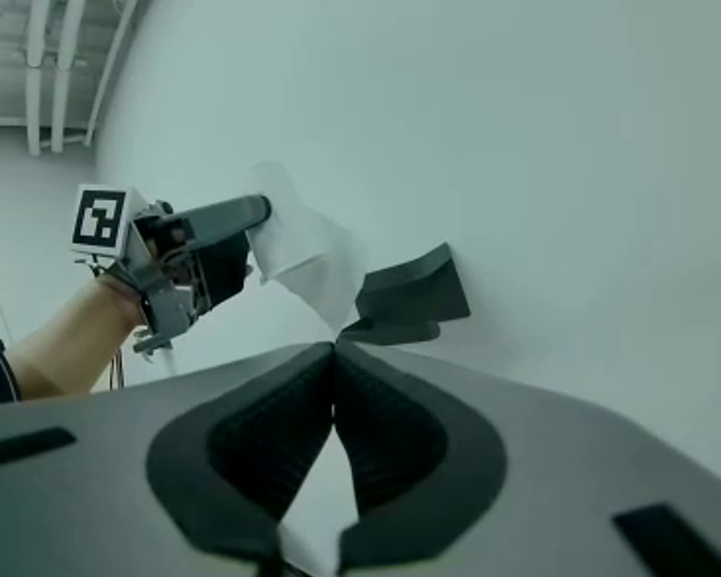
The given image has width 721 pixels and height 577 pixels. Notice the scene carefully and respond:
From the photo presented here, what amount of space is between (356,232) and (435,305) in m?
0.150

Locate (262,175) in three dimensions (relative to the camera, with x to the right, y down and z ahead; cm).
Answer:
(-9.1, -10.1, 25.0)

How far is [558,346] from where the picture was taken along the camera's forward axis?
31.9 cm

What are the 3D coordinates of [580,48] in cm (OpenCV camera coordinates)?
(24.0, -22.7, 20.3)

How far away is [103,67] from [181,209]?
5.589 ft

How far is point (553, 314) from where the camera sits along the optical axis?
31.4 centimetres

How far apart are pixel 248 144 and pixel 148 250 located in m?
0.394

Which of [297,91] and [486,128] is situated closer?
[486,128]

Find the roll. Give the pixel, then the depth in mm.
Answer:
(295, 248), 265 mm

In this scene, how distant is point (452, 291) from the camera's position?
0.373 metres

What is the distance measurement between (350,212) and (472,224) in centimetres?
17.7

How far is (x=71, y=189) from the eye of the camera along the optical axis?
151.2 cm

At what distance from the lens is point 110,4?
0.810m

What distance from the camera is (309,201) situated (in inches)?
18.36

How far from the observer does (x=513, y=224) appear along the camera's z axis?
309 mm

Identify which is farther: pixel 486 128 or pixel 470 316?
pixel 470 316

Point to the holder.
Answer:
(413, 289)

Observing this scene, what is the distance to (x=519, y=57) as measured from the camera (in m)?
0.239

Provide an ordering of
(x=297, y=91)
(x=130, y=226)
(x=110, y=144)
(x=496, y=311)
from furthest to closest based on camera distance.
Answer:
(x=110, y=144) → (x=297, y=91) → (x=496, y=311) → (x=130, y=226)
